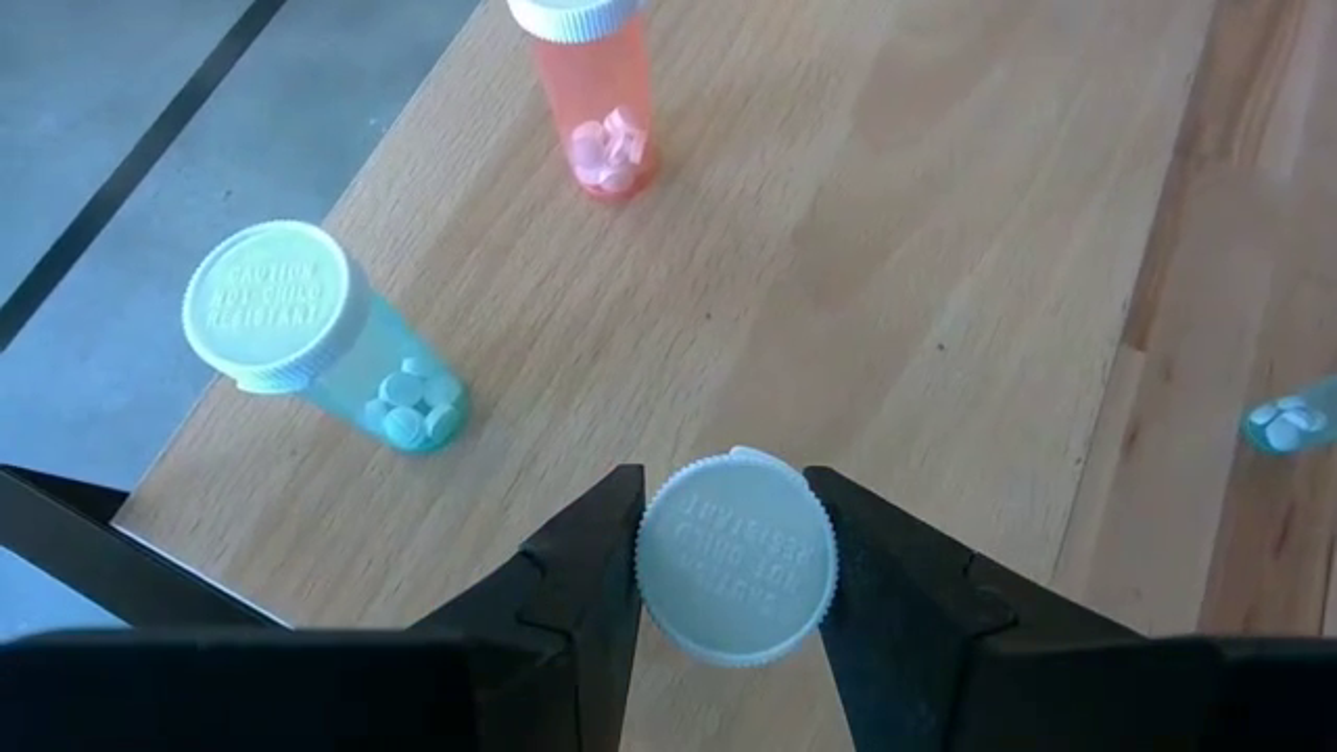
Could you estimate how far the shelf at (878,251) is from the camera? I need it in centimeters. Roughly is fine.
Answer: ~17 cm.
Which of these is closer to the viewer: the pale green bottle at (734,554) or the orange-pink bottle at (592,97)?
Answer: The pale green bottle.
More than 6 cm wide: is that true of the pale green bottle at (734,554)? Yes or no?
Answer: No.
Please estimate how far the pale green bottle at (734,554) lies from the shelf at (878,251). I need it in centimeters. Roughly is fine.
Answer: ~11 cm.
